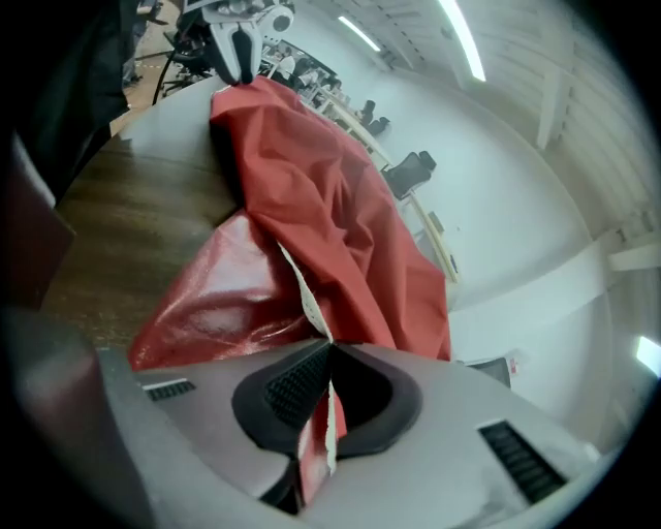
the surface at x=385, y=141 z distance from camera: 2.65 metres
sensor-to-surface at x=391, y=122 distance: 2.49 metres
the surface at x=467, y=220 depth value: 1.68 metres
distance from the surface at x=385, y=141 to the surface at x=466, y=309: 3.32 metres
distance from camera to the surface at x=466, y=309: 1.50 metres
range to the surface at x=416, y=163: 2.07 metres
farthest of the surface at x=467, y=332 and the surface at x=431, y=146: the surface at x=431, y=146
